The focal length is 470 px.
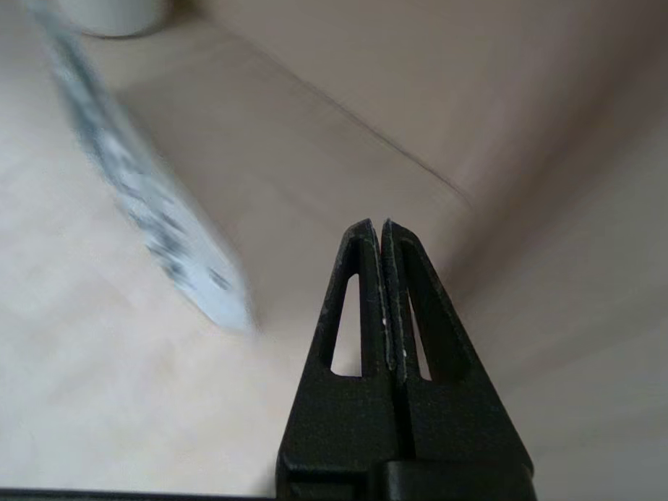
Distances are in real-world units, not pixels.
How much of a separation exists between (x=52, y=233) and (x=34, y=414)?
112mm

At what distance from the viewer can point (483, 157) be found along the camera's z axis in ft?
1.043

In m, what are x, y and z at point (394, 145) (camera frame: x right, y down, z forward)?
(0.048, -0.084, 0.371)

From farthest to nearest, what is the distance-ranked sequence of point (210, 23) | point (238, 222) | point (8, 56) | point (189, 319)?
1. point (210, 23)
2. point (8, 56)
3. point (238, 222)
4. point (189, 319)

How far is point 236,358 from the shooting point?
26.1 cm

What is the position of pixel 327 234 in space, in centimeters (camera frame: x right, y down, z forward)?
(-0.4, -1.1, 31.4)

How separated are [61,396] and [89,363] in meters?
0.020

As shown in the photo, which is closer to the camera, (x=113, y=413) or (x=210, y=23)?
(x=113, y=413)

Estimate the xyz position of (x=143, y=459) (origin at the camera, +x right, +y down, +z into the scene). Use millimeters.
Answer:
(-93, 102, 228)

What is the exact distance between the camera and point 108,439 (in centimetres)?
23.1

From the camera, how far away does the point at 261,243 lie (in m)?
0.304

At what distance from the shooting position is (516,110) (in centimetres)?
28.2

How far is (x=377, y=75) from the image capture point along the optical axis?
1.121 ft

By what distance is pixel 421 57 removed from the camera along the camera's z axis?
308 mm

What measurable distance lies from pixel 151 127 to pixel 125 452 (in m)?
0.228

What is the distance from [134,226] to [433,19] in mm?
229

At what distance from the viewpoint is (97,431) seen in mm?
232

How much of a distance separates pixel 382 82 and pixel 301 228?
12.5cm

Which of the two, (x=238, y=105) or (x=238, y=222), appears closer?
(x=238, y=222)

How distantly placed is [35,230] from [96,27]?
19.3 cm

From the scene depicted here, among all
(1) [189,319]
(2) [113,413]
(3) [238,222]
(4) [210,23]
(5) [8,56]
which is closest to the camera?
(2) [113,413]

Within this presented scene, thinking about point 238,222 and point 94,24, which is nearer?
point 238,222

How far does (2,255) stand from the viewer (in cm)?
27.8
